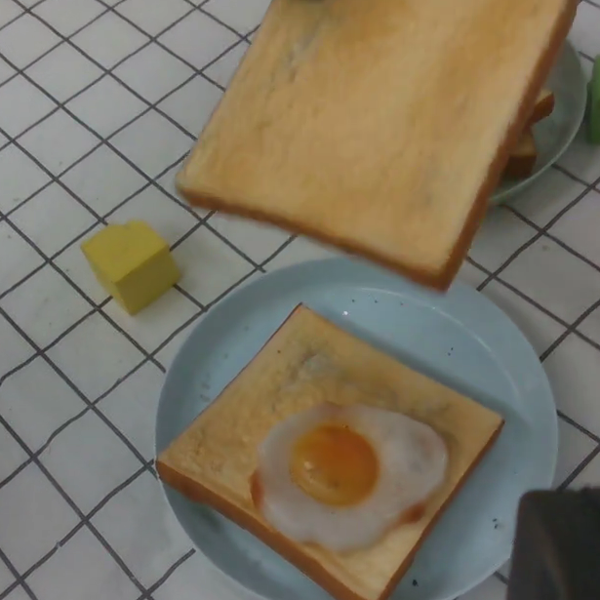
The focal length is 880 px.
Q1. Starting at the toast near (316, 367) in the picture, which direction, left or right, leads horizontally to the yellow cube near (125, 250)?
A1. left

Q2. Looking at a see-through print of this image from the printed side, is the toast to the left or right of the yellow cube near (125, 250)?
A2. right

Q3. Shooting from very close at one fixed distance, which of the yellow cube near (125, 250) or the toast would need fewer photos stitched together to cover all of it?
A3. the yellow cube

